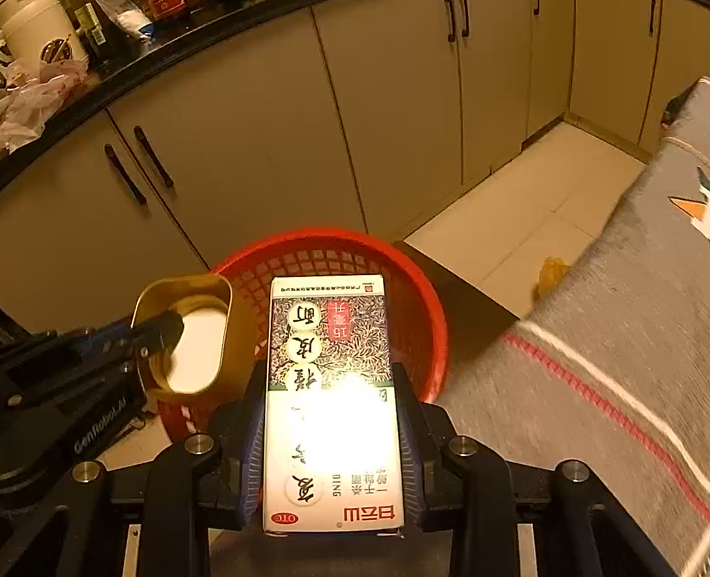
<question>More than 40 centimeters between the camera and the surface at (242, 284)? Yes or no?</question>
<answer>No</answer>
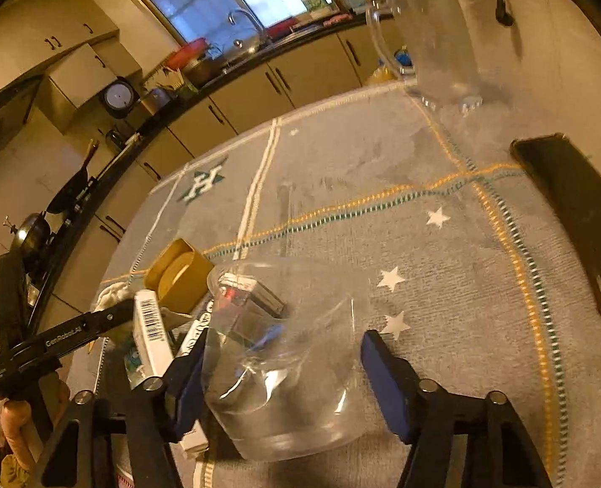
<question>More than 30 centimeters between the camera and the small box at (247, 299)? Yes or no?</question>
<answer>No</answer>
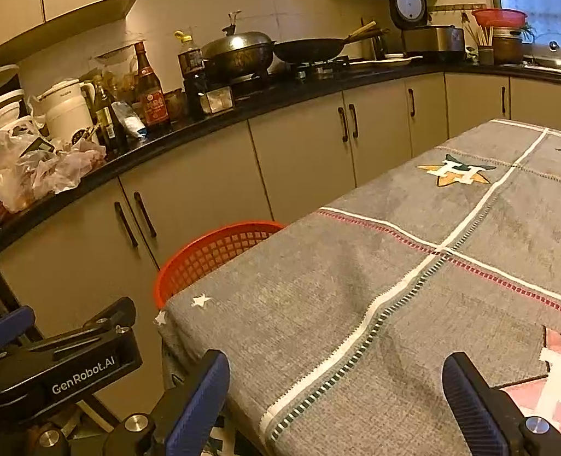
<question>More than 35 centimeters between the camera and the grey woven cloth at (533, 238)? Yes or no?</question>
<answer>No</answer>
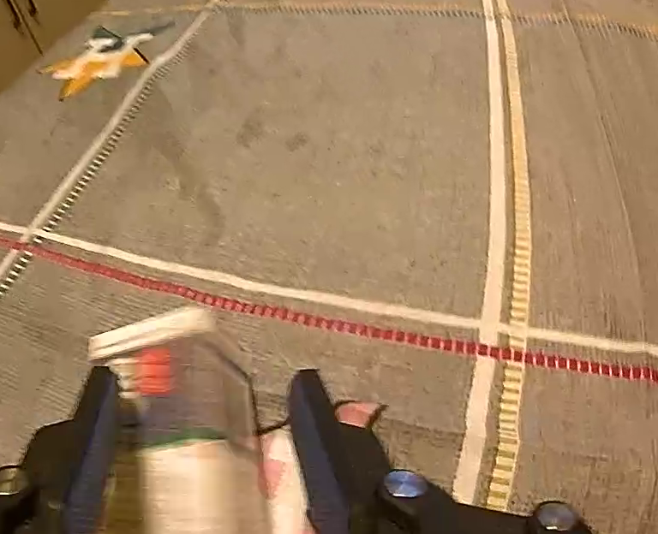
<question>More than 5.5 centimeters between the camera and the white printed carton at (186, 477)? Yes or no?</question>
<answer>Yes</answer>
